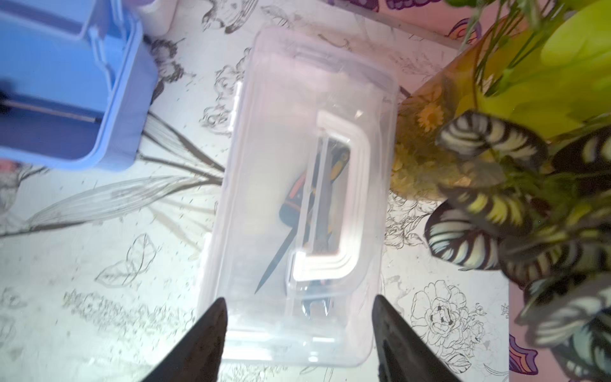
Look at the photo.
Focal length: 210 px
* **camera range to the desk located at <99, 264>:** 0.243 m.
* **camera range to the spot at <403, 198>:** 0.339 m.
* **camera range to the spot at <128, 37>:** 0.214 m.
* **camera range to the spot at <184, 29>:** 0.288 m.
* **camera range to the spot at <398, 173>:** 0.298 m.
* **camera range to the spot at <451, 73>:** 0.217 m.
